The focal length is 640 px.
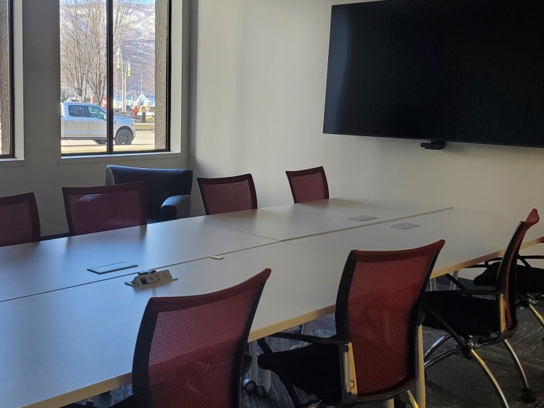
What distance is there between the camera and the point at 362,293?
2.39m

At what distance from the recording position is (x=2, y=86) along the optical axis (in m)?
6.36

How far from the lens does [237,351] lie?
2.02 m

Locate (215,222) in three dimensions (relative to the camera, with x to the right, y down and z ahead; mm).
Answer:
(-352, 116, 3993)

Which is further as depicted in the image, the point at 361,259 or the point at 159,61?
the point at 159,61

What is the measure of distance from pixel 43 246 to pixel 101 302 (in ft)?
3.34

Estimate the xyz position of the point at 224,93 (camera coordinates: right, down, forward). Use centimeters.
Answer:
(-55, -128, 736)

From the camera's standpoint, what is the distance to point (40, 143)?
648 centimetres

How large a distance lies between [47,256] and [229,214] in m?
1.55

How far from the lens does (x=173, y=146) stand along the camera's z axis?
7911 mm

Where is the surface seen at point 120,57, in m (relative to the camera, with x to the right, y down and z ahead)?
(-1.74, -1.68, 7.25)

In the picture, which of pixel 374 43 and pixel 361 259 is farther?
pixel 374 43

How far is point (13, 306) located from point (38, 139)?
4.54m

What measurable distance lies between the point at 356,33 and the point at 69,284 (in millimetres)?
4150

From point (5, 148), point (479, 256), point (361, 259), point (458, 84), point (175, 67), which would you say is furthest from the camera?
point (175, 67)

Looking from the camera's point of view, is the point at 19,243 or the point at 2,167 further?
the point at 2,167

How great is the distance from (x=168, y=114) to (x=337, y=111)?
8.48ft

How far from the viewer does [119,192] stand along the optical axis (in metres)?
3.90

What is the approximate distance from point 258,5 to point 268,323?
5.31m

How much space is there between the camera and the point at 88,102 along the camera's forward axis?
7002 mm

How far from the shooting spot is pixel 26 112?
20.8 ft

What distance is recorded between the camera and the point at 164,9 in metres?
7.67

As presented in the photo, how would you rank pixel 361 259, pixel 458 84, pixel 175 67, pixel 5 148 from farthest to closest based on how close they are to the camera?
1. pixel 175 67
2. pixel 5 148
3. pixel 458 84
4. pixel 361 259
